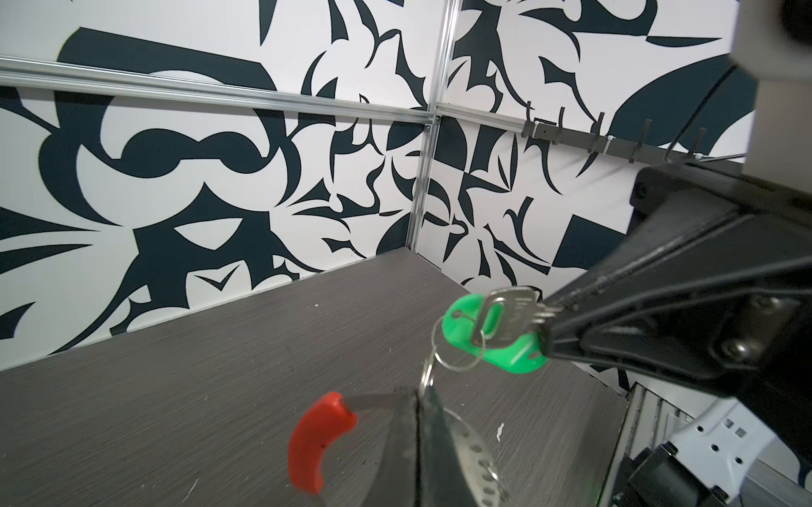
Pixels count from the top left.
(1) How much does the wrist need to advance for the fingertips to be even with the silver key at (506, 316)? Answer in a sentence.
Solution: The remaining forward travel before the fingers are even with the silver key at (506, 316) is 0.014 metres.
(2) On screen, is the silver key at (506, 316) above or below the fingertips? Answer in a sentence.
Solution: In the 2D image, the silver key at (506, 316) is above the fingertips.
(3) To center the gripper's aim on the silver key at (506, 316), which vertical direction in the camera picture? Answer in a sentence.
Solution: In the gripper's camera frame, the direction toward the silver key at (506, 316) is up.
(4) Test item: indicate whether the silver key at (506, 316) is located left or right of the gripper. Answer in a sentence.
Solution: The silver key at (506, 316) is positioned to the gripper's right.
